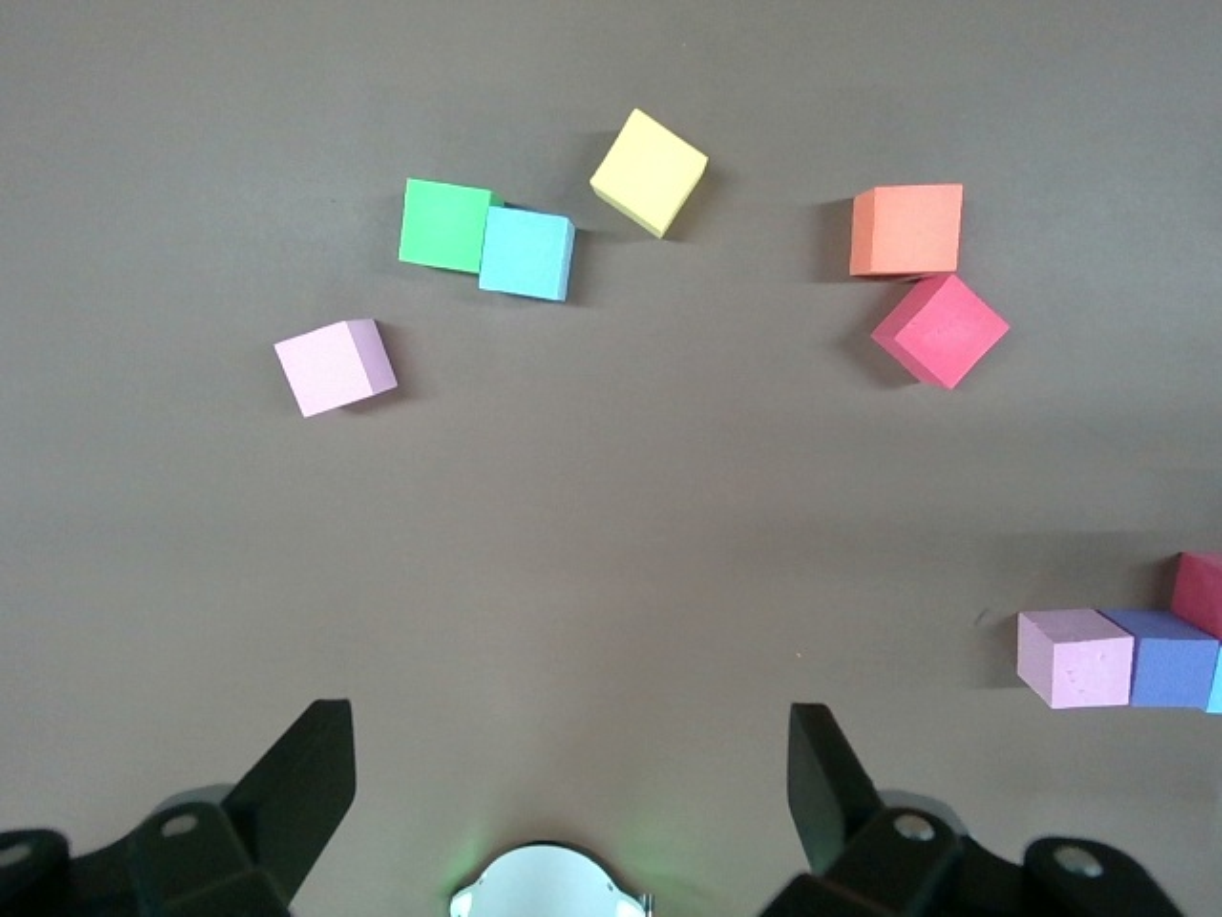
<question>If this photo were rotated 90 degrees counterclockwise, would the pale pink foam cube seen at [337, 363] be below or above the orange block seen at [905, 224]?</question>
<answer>below</answer>
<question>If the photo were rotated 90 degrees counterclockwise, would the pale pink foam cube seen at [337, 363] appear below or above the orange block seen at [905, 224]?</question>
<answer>below</answer>
